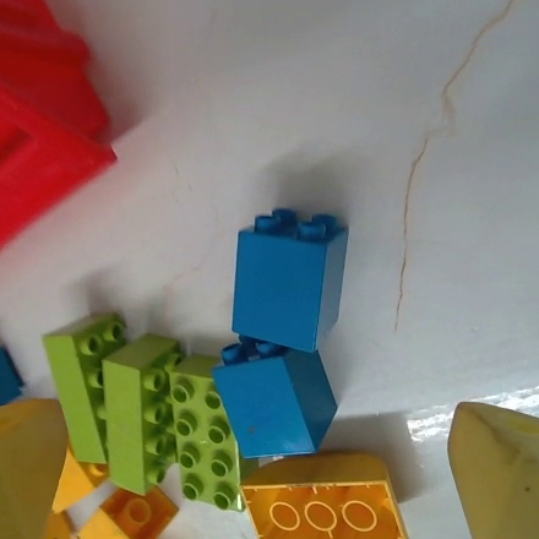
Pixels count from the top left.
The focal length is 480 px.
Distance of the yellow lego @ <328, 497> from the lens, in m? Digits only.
0.19
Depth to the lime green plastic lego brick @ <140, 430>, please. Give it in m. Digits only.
0.21
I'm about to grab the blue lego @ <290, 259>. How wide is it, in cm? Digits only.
4
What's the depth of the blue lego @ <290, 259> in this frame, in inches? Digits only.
6
